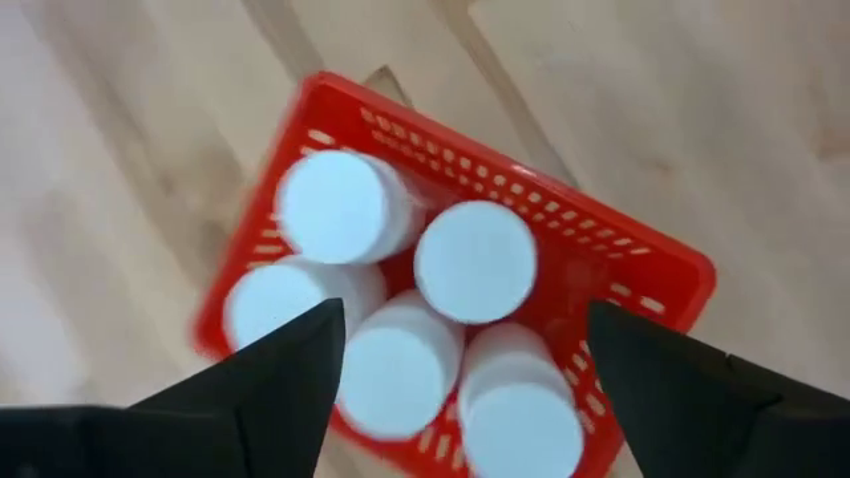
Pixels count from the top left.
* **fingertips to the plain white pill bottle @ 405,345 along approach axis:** 1.6 centimeters.
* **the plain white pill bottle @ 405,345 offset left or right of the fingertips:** Left: 1.7 centimeters.
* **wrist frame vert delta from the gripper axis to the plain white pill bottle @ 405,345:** Down: 1.9 centimeters.
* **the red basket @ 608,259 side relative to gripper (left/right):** Right.
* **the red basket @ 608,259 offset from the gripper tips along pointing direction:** 7.1 centimeters.
